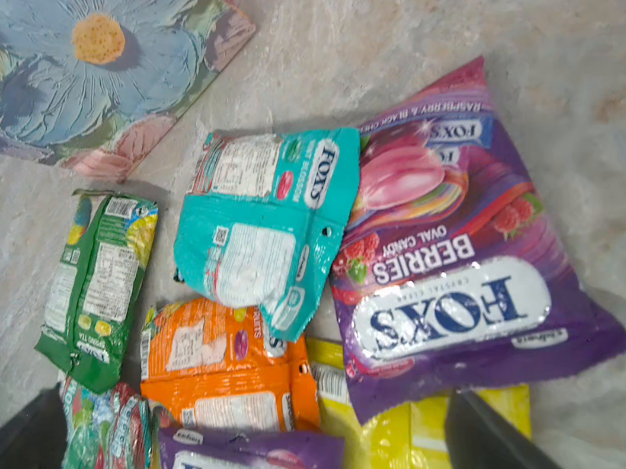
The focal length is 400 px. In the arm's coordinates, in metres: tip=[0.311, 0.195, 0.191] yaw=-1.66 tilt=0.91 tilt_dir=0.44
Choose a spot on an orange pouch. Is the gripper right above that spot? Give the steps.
Orange pouch: at (226, 376)
Going straight down, the gripper lands at: (406, 354)
Offset right in the image ≈ -0.120 m
Offset up in the image ≈ -0.017 m
Image right, in the arm's axes = (cos(yaw), sin(yaw)) = (cos(-1.66), sin(-1.66)) = (-0.089, -0.996)
Image up, in the arm's axes = (-sin(yaw), cos(yaw)) = (0.996, -0.089)
Move = offset right * image right + offset up * image up = -0.120 * (-0.089, -0.996) + (-0.017) * (0.996, -0.089) = (-0.006, 0.121) m
Goal = tip + move = (0.311, 0.195) + (-0.006, 0.121) = (0.305, 0.316) m
Length of the move = sqrt((-0.006)^2 + 0.121^2) = 0.121 m
Lined up (within 0.02 m)? 0.121 >= 0.02, so no
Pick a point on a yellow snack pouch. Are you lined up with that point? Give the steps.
Yellow snack pouch: at (396, 460)
Going straight down, the gripper lands at: (406, 354)
Offset right in the image ≈ -0.010 m
Offset up in the image ≈ -0.049 m
Image right, in the arm's axes = (cos(yaw), sin(yaw)) = (cos(-1.66), sin(-1.66)) = (-0.089, -0.996)
Image up, in the arm's axes = (-sin(yaw), cos(yaw)) = (0.996, -0.089)
Move = offset right * image right + offset up * image up = -0.010 * (-0.089, -0.996) + (-0.049) * (0.996, -0.089) = (-0.048, 0.014) m
Goal = tip + move = (0.311, 0.195) + (-0.048, 0.014) = (0.263, 0.209) m
Length of the move = sqrt((-0.048)^2 + 0.014^2) = 0.050 m
Lined up (within 0.02 m)? 0.050 >= 0.02, so no
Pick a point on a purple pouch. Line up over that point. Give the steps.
Purple pouch: at (463, 307)
Going straight down, the gripper lands at: (406, 354)
Offset right in the image ≈ 0.032 m
Offset up in the image ≈ 0.023 m
Image right, in the arm's axes = (cos(yaw), sin(yaw)) = (cos(-1.66), sin(-1.66)) = (-0.089, -0.996)
Image up, in the arm's axes = (-sin(yaw), cos(yaw)) = (0.996, -0.089)
Move = offset right * image right + offset up * image up = 0.032 * (-0.089, -0.996) + 0.023 * (0.996, -0.089) = (0.020, -0.034) m
Goal = tip + move = (0.311, 0.195) + (0.020, -0.034) = (0.331, 0.161) m
Length of the move = sqrt(0.020^2 + (-0.034)^2) = 0.039 m
Lined up already (within 0.02 m)? 0.039 >= 0.02, so no
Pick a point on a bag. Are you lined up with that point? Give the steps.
Bag: at (88, 314)
Going straight down, the gripper lands at: (406, 354)
Offset right in the image ≈ -0.276 m
Offset up in the image ≈ 0.021 m
Image right, in the arm's axes = (cos(yaw), sin(yaw)) = (cos(-1.66), sin(-1.66)) = (-0.089, -0.996)
Image up, in the arm's axes = (-sin(yaw), cos(yaw)) = (0.996, -0.089)
Move = offset right * image right + offset up * image up = -0.276 * (-0.089, -0.996) + 0.021 * (0.996, -0.089) = (0.045, 0.273) m
Goal = tip + move = (0.311, 0.195) + (0.045, 0.273) = (0.356, 0.468) m
Length of the move = sqrt(0.045^2 + 0.273^2) = 0.277 m
Lined up (within 0.02 m)? 0.277 >= 0.02, so no
